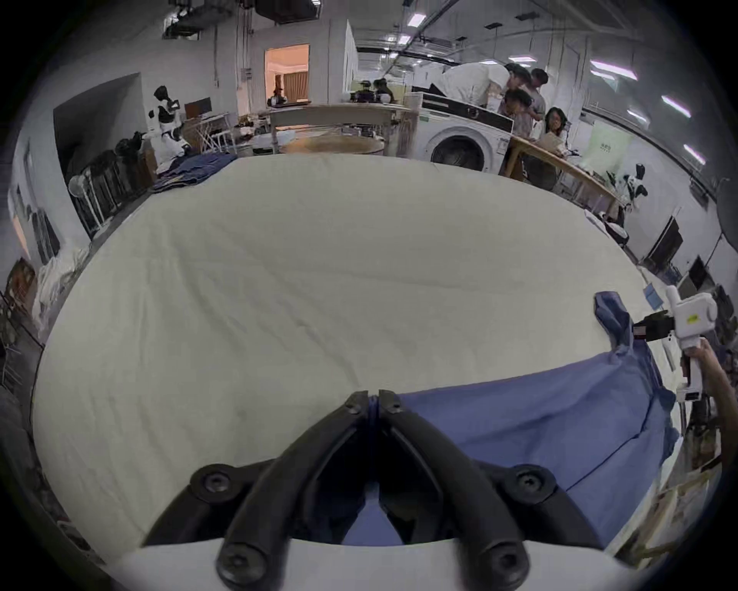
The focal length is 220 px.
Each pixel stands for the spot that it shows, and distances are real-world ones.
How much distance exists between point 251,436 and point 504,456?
20.9cm

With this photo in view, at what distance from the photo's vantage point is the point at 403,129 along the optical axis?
1.076 metres

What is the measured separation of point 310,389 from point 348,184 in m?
0.436

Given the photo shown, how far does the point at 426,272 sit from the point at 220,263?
0.926 feet

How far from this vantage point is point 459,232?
1.153ft

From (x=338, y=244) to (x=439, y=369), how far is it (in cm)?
20.8

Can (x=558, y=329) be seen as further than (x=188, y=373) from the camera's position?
Yes

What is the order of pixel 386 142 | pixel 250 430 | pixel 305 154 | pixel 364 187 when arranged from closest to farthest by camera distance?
pixel 250 430 < pixel 364 187 < pixel 305 154 < pixel 386 142

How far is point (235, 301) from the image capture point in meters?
0.221

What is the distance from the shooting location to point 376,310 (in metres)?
0.232

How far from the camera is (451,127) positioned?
904 millimetres

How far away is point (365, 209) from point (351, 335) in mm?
253

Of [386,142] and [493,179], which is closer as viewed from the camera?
[493,179]

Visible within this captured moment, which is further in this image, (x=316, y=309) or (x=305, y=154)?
(x=305, y=154)

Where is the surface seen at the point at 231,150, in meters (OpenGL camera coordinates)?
(-2.390, 2.544, -2.764)

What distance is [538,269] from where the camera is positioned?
1.027ft

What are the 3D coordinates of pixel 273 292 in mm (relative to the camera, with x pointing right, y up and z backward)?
(-110, 5, -235)

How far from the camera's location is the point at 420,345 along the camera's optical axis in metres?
0.209

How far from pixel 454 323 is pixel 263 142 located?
3.697m

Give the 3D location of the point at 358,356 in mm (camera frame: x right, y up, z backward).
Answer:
(-10, -55, -198)

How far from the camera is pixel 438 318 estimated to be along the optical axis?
0.760 feet

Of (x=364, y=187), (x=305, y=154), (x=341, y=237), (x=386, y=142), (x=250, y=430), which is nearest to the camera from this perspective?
(x=250, y=430)

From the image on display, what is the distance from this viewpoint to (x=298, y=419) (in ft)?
0.510
